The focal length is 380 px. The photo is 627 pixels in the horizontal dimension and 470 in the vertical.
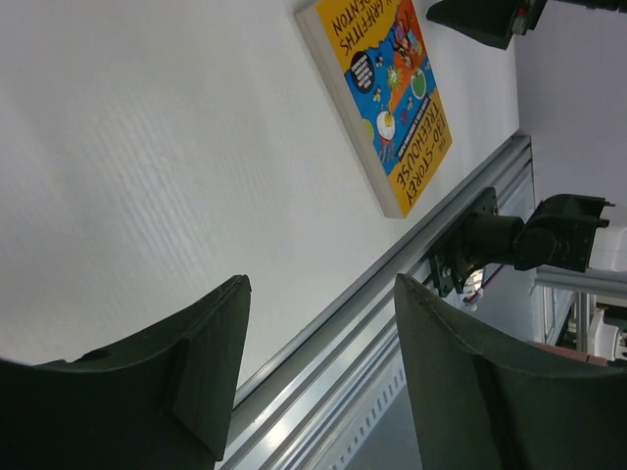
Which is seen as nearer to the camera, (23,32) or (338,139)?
(23,32)

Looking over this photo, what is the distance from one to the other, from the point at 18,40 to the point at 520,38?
702mm

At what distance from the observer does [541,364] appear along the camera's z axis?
65mm

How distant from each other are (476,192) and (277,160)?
1.176ft

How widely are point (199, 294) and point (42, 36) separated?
0.150 m

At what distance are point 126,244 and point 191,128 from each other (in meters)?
0.075

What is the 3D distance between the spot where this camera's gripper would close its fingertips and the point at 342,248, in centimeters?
18.6

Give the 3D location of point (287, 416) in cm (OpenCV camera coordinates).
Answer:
(-2.5, 14.4, 30.2)

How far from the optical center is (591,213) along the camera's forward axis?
0.406 meters

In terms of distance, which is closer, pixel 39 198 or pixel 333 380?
pixel 39 198

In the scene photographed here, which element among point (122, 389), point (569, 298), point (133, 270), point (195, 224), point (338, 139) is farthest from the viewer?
point (569, 298)

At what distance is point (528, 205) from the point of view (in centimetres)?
72.9

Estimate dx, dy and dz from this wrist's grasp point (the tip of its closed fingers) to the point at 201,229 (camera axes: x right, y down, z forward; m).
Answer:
(-0.072, -0.023, 0.083)

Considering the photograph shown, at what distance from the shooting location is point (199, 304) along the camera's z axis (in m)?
0.112

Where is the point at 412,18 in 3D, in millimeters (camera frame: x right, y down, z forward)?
(87, -200, 348)

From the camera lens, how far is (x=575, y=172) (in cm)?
67.7

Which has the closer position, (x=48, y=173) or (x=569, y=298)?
(x=48, y=173)

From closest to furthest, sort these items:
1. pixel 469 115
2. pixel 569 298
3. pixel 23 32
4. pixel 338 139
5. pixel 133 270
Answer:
1. pixel 23 32
2. pixel 133 270
3. pixel 338 139
4. pixel 469 115
5. pixel 569 298

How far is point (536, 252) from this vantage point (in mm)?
424

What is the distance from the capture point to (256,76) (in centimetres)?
25.1

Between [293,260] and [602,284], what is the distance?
692 mm

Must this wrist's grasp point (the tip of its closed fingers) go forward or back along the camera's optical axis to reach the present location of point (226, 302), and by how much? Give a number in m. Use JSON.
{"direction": "back", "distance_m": 0.034}

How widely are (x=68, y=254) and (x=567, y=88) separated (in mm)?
734

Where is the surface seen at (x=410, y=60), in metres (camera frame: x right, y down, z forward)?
(0.085, -0.162, 0.352)

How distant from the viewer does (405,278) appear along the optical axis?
0.456 feet

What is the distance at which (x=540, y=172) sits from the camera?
2.348ft

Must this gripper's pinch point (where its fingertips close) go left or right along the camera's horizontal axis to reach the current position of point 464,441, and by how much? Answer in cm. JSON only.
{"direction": "right", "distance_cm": 2.8}
